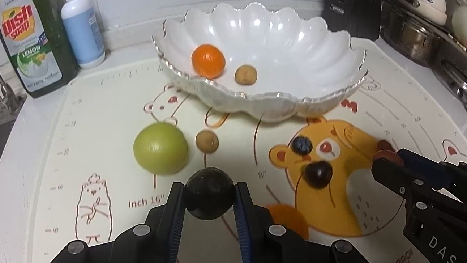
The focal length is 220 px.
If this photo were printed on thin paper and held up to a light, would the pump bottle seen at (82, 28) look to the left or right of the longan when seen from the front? Left
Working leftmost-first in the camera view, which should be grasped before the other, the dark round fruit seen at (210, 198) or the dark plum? The dark round fruit
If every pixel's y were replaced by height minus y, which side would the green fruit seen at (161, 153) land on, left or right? Left
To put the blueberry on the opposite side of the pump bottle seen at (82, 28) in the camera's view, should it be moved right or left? Left
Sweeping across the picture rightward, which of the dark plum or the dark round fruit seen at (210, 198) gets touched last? The dark plum
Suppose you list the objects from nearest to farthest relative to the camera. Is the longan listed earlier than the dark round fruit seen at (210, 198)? No
